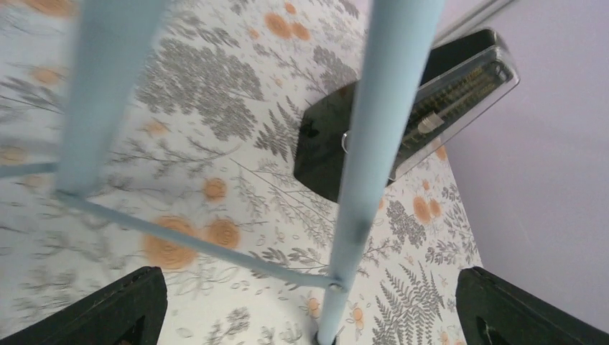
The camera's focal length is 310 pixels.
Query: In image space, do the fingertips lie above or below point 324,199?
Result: below
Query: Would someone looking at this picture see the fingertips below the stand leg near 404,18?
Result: yes
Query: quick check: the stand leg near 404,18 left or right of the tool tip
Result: right
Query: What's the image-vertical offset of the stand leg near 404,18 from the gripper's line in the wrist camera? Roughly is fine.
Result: up: 73mm
